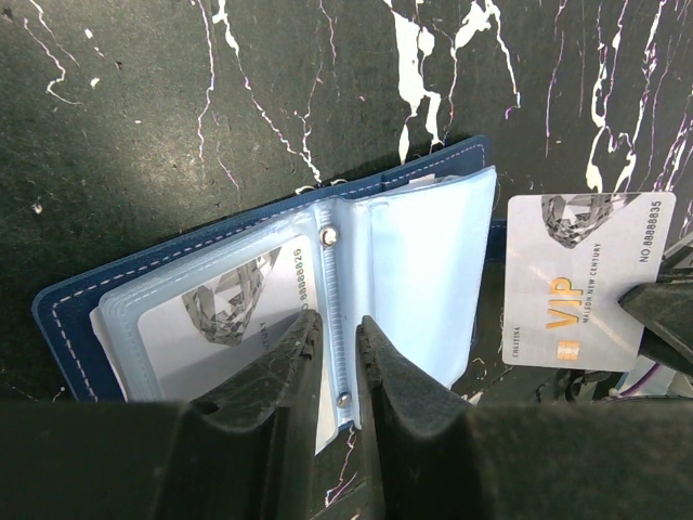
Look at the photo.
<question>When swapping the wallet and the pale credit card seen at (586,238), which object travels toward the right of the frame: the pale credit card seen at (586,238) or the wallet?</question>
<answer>the wallet</answer>
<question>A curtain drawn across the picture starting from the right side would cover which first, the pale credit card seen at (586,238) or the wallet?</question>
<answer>the pale credit card</answer>
